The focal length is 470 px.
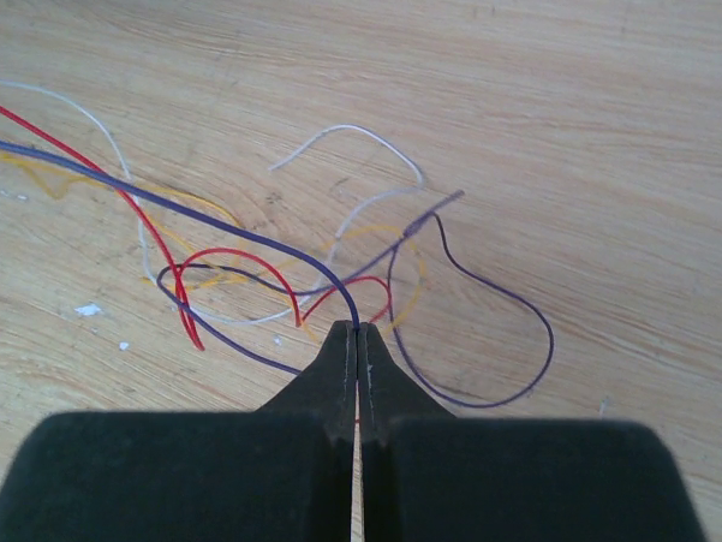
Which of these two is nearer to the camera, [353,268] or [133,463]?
[133,463]

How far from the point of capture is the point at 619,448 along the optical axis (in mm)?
31

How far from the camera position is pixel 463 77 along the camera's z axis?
0.318 metres

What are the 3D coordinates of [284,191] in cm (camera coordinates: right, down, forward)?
(-4.9, -5.1, 30.4)

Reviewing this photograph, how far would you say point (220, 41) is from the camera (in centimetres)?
35.9

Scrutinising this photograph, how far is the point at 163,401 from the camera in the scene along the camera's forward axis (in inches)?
10.41

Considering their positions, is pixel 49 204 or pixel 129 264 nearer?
pixel 129 264

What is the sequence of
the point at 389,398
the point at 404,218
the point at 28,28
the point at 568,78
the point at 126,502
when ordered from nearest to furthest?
the point at 126,502, the point at 389,398, the point at 404,218, the point at 568,78, the point at 28,28

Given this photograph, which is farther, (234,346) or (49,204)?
(49,204)

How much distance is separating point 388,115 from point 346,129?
0.029 meters

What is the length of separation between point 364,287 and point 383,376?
0.178 meters

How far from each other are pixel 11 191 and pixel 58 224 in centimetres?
5.1

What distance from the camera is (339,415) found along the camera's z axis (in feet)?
0.253

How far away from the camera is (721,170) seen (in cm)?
27.1

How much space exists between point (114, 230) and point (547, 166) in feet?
0.914

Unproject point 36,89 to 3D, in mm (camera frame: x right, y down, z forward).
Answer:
(-249, -139, 365)

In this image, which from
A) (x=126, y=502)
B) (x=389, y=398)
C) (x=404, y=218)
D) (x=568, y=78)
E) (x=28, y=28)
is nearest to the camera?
(x=126, y=502)

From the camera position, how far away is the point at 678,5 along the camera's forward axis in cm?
31.7

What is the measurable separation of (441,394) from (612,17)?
0.284 m

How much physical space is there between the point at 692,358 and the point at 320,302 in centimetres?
20.0

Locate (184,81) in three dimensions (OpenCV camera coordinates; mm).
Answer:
(-130, -139, 349)

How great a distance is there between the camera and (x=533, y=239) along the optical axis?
10.67 inches

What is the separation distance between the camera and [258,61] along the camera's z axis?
347 mm
